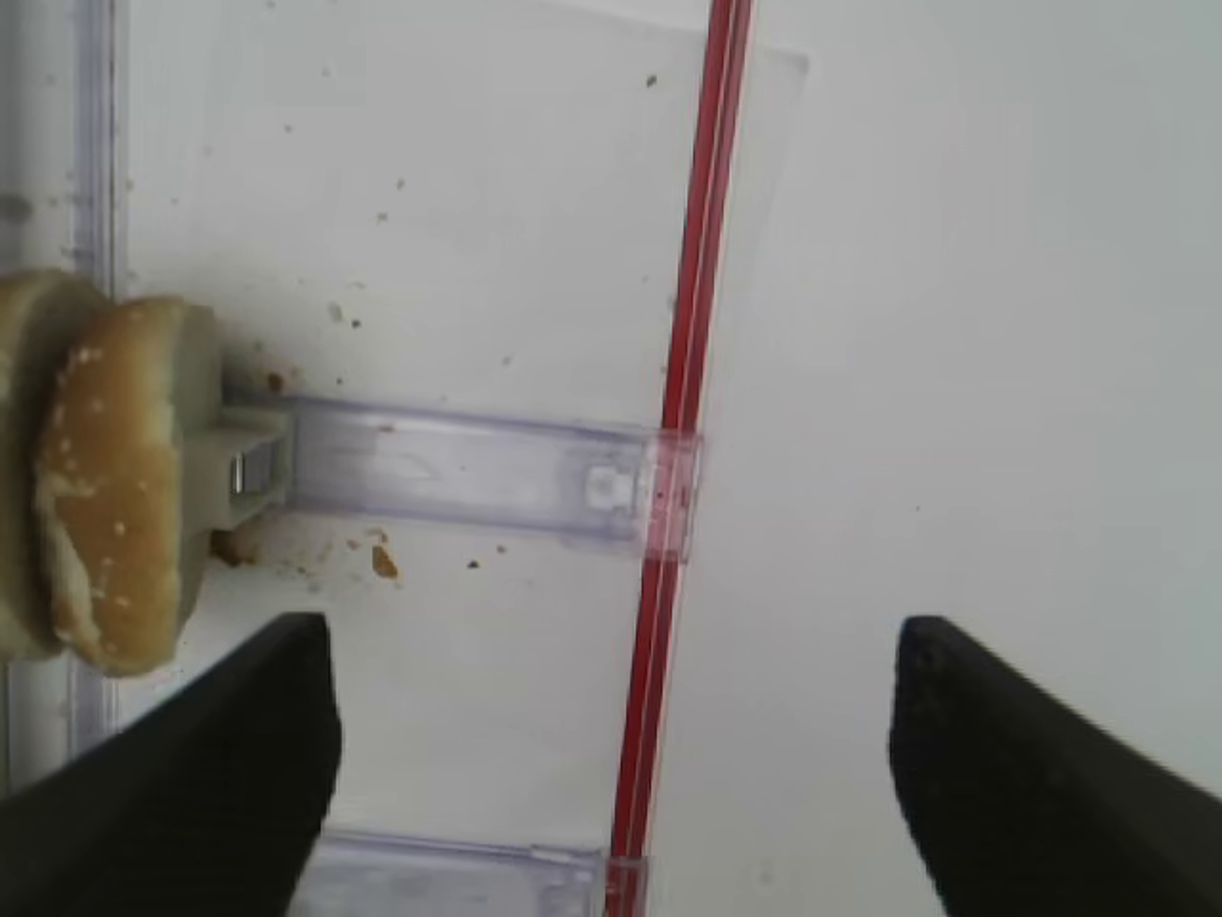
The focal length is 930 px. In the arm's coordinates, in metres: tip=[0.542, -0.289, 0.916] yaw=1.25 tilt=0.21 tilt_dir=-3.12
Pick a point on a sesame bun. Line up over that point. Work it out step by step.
Sesame bun: pixel (138, 390)
Spot straight below the gripper: (647, 452)
Error right in the image ≈ -0.099 m
Error up in the image ≈ 0.027 m
Image right, in the arm's axes = (cos(yaw), sin(yaw)) = (cos(1.25), sin(1.25)) = (0.315, 0.949)
Image up, in the arm's axes = (-sin(yaw), cos(yaw)) = (-0.949, 0.315)
Move = error right × image right + error up × image up = -0.099 × (0.315, 0.949) + 0.027 × (-0.949, 0.315) = (-0.057, -0.085) m
Target = tip + move = (0.542, -0.289) + (-0.057, -0.085) = (0.485, -0.374) m
Distance to move = √((-0.057)² + (-0.085)²) = 0.102 m
Lined up before moving (within 0.02 m)? 0.102 ≥ 0.02, so no
